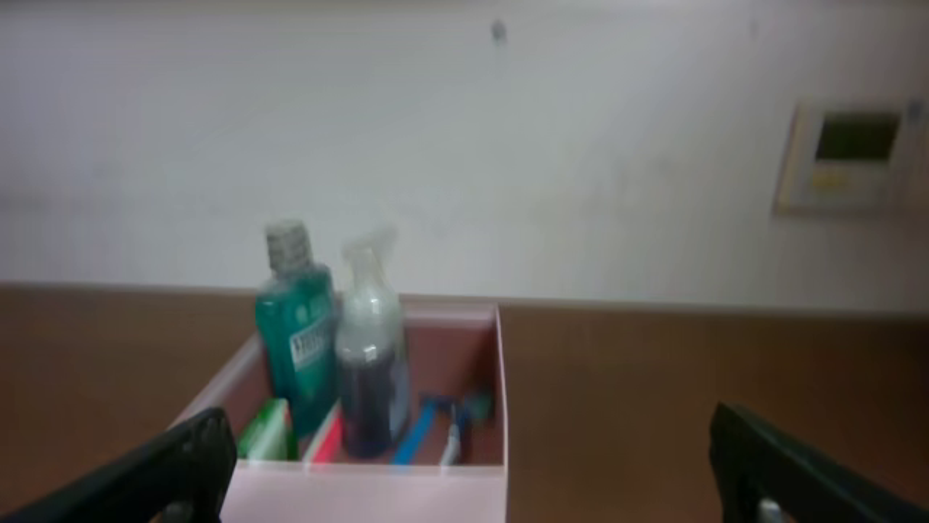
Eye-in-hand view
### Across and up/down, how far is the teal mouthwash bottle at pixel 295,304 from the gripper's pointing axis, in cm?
12.4 centimeters left, then 10.4 centimeters down

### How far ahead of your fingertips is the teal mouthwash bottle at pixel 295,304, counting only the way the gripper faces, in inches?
9.1 inches

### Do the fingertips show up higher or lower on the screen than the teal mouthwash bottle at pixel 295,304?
lower

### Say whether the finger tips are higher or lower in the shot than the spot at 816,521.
higher

